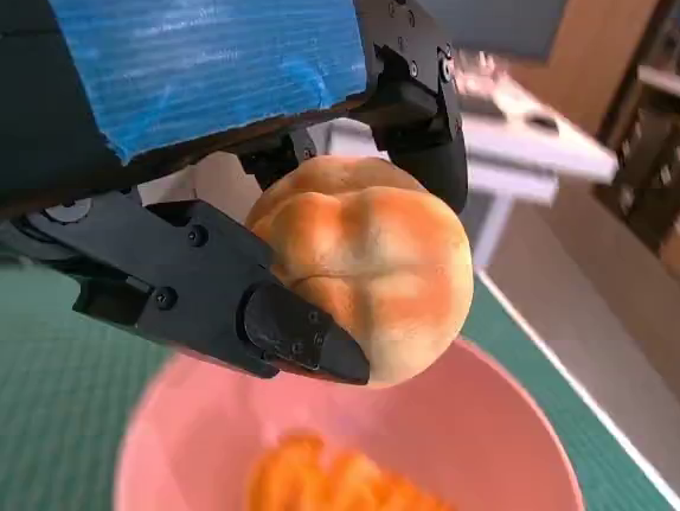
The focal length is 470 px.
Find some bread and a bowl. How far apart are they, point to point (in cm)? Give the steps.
Bread: at (370, 247), depth: about 10.9 cm
Bowl: at (462, 430), depth: about 26.7 cm
Gap in the image plane: about 12.3 cm
Depth gap = 26.7 - 10.9 = 15.8 cm
Total distance = sqrt(gap in the image plane^2 + depth gap^2) = sqrt(12.3^2 + 15.8^2) = 20.0 cm
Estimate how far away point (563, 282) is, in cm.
221.1
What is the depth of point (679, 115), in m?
2.850
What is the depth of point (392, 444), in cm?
28.1
